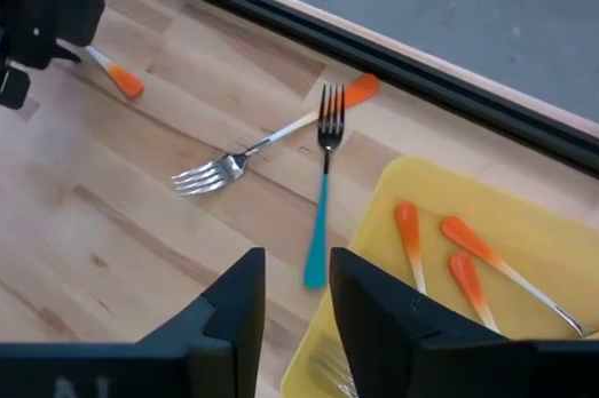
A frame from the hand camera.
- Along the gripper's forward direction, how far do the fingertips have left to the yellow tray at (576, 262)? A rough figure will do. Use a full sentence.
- Depth-wise, along the approach, the yellow tray at (576, 262) lies in front of the fingers by 6 in.
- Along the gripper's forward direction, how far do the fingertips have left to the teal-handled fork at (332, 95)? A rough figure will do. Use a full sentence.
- Depth-wise, along the approach, the teal-handled fork at (332, 95) lies in front of the fingers by 10 in.
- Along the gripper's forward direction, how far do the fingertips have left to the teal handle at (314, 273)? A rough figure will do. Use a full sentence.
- Depth-wise, along the approach, the teal handle at (314, 273) lies in front of the fingers by 7 in.
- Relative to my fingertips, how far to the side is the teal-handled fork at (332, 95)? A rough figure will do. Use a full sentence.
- The left/right gap between the gripper fingers and the teal-handled fork at (332, 95) measures 2 in to the right.
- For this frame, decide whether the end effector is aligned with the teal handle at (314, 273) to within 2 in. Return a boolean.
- False
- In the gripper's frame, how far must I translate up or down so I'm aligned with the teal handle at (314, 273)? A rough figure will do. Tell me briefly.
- Move the gripper 4 in down.
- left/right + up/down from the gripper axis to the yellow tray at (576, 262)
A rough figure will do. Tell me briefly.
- Go 9 in to the right and 3 in down.
